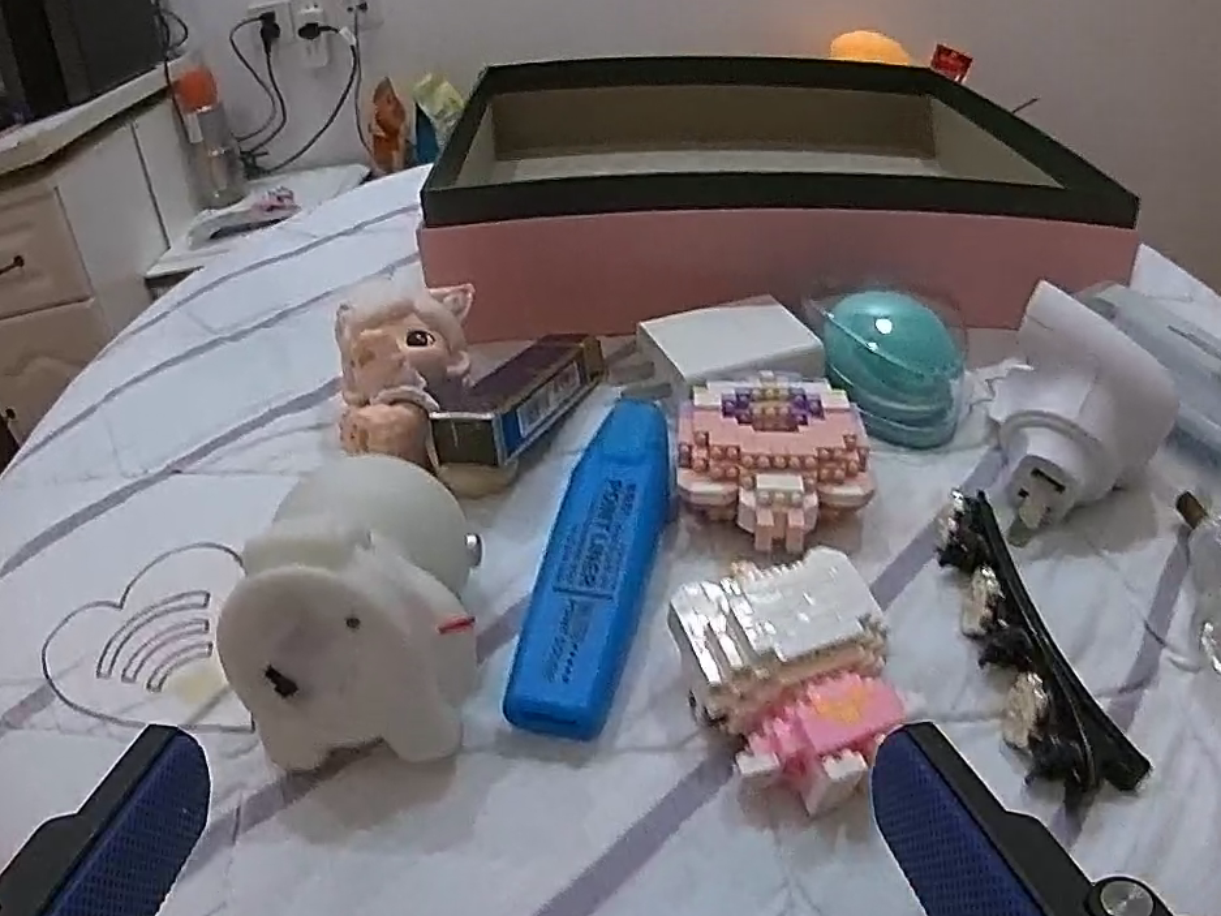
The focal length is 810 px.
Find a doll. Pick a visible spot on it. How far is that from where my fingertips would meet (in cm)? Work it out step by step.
Where the fingertips would meet: pixel (532, 708), depth ~ 13.1 cm
Doll: pixel (396, 343), depth ~ 23.3 cm
Forward = object depth - fingertip depth = 23.3 - 13.1 = 10.2 cm
Right of the fingertips ~ -4.0 cm
Down from the fingertips ~ -8.1 cm
Total distance = sqrt(forward**2 + right**2 + down**2) = sqrt(10.2**2 + (-4.0)**2 + (-8.1)**2) = 13.6 cm
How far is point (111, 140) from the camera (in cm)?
102.6
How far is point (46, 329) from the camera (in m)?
1.041
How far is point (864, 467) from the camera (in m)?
0.196
